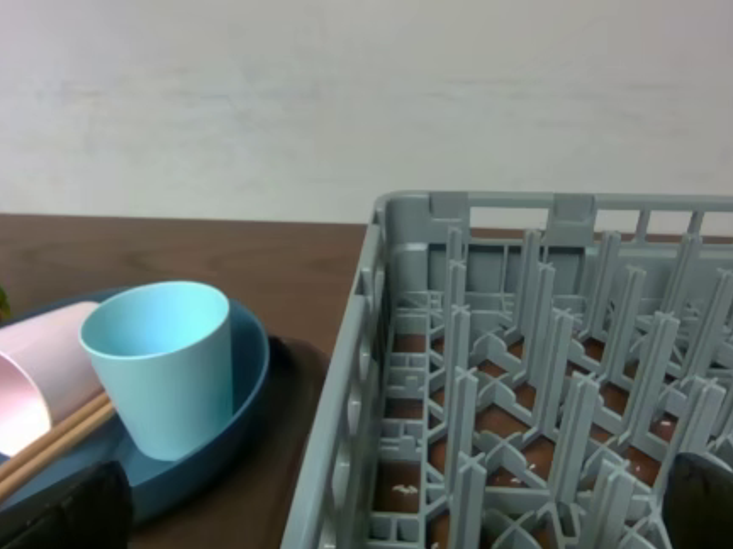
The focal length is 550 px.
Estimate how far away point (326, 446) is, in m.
0.158
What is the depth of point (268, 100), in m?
0.564
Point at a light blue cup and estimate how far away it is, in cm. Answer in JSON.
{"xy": [155, 331], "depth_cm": 31.3}
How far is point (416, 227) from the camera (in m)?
0.332
